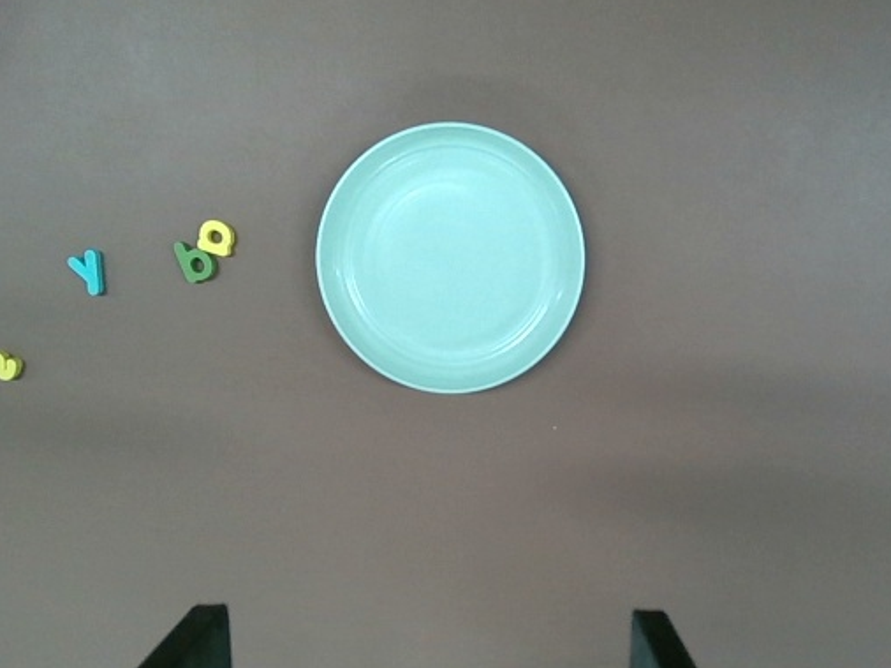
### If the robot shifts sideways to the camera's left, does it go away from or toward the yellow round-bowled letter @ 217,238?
toward

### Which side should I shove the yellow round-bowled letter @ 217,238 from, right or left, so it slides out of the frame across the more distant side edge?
left

